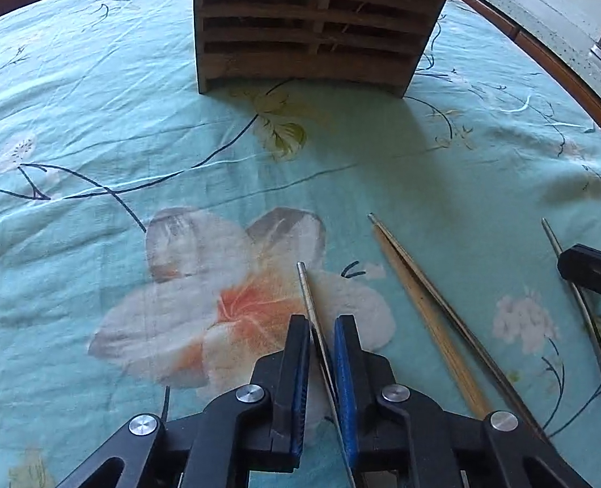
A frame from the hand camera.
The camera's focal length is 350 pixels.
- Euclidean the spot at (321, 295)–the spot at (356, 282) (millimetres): 18
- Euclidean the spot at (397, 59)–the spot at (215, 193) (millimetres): 156
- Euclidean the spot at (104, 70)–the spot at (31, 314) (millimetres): 187
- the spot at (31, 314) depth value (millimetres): 120
